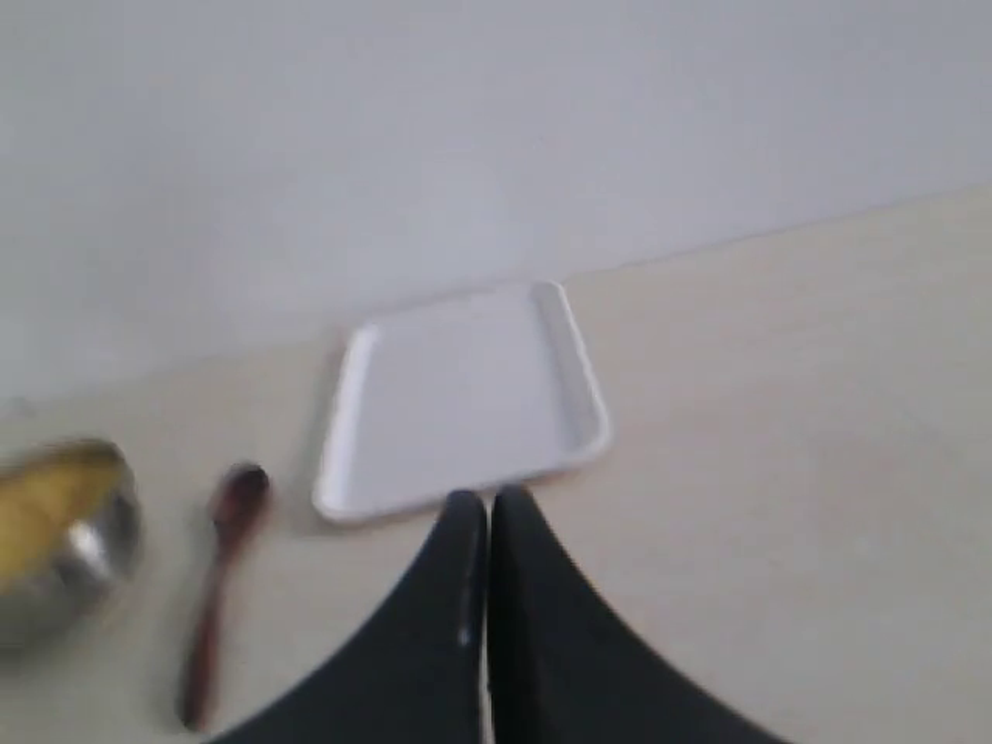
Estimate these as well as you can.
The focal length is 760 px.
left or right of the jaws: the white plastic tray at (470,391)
Left.
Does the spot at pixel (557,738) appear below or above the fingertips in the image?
Below.
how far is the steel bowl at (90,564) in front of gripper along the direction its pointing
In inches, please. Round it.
10 in.
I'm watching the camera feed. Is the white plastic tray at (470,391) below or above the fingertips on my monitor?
Above.
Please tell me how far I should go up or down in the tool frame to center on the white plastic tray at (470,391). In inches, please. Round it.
Down by 6 in.
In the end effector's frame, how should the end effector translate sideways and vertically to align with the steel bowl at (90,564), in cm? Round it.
Left by 22 cm / down by 20 cm.
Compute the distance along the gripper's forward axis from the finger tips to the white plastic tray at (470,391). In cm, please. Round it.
42 cm.
